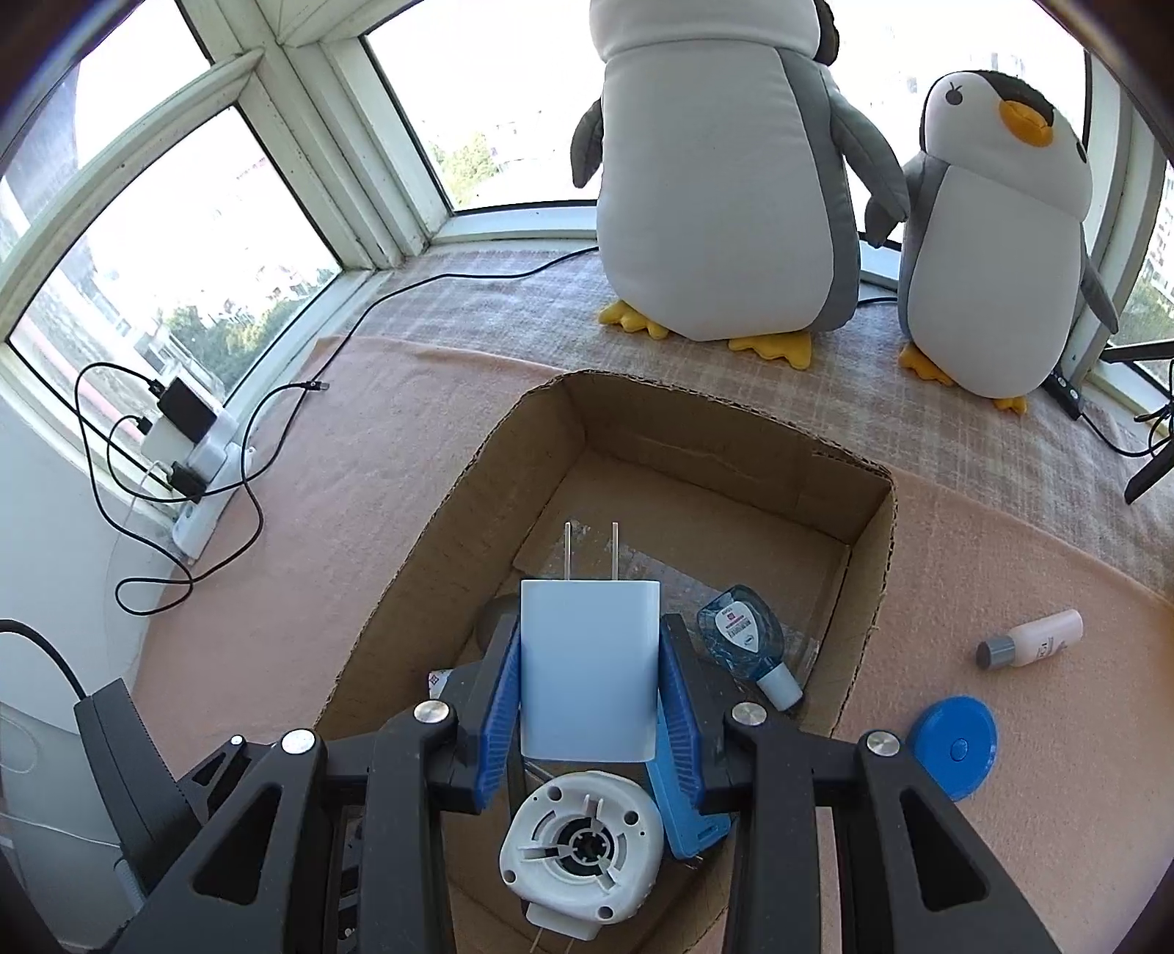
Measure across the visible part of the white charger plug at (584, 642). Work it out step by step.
Real span ≈ 3.4 cm
Endpoints: (521, 642), (658, 644)
Span in pixels = √((658 - 521)² + (644 - 642)²) = 137 px
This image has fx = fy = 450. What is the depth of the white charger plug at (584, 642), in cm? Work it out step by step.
Distance = focal length × real span / span in pixels = 450 × 3.4 / 137 = 11.2 cm
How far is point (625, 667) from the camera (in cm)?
10.5
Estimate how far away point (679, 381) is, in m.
0.274
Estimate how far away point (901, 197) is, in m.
0.154
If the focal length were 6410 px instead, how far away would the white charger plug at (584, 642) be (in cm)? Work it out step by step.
Distance = focal length × real span / span in pixels = 6410 × 3.4 / 137 = 159.1 cm
